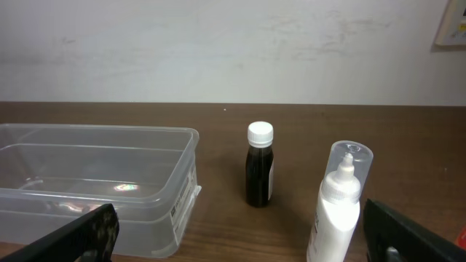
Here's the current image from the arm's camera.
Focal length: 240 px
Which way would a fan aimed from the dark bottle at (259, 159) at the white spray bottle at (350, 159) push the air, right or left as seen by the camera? Right
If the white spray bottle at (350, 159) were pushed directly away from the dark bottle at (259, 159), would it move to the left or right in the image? Right
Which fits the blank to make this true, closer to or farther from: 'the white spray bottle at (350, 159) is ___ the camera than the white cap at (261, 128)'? Closer to
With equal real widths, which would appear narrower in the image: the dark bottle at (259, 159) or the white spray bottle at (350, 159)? The dark bottle
